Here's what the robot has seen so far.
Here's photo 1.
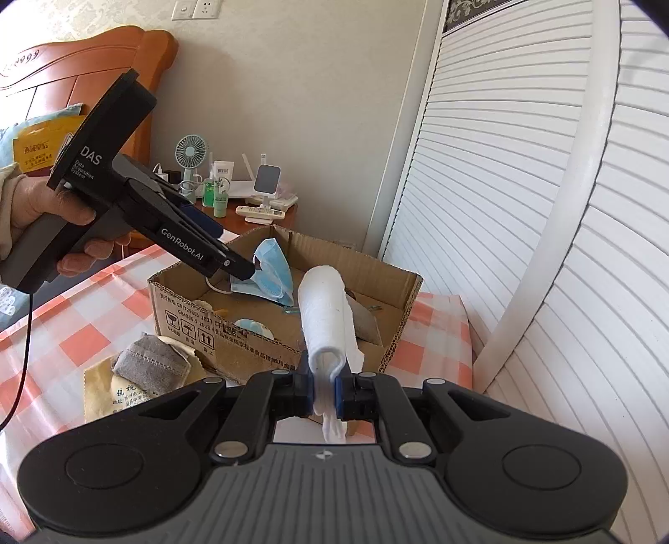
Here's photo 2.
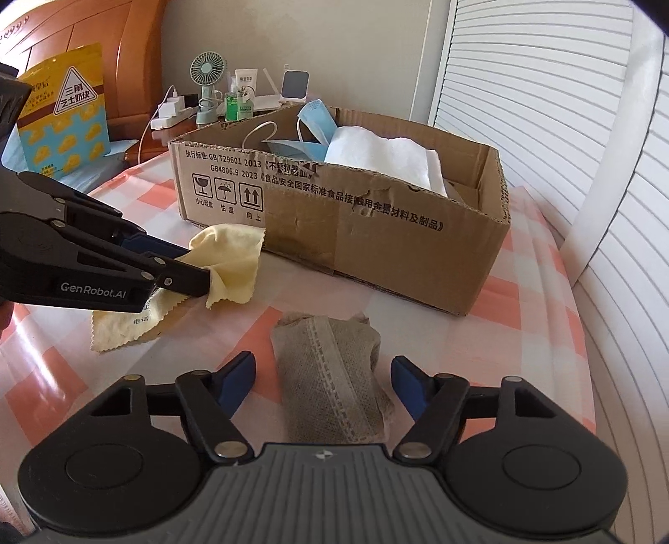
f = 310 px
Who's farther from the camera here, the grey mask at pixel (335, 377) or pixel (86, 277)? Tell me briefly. The grey mask at pixel (335, 377) is the farther one.
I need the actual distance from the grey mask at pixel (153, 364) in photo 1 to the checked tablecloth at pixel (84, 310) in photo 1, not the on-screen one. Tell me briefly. approx 17.6 cm
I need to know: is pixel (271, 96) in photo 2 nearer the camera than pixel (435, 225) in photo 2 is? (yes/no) no
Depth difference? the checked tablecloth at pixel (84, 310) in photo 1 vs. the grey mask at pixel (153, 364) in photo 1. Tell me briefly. 6.2 cm, approximately.
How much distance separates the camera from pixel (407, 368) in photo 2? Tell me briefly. Roughly 12.3 cm from the viewpoint.
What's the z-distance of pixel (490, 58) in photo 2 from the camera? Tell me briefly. Around 47.6 cm.
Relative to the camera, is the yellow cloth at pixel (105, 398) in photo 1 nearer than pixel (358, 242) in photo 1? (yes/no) yes
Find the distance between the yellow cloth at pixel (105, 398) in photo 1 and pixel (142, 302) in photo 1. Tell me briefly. Estimated: 16.8 cm.
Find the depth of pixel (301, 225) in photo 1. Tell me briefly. 114.1 cm, roughly.
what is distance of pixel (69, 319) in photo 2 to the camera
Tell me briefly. Roughly 17.1 cm.
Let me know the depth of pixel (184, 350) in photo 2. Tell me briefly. Looks like 16.7 cm.
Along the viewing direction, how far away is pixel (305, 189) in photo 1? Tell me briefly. The camera is 106.6 cm from pixel (305, 189) in photo 1.
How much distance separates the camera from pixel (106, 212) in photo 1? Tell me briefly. 16.8 cm.
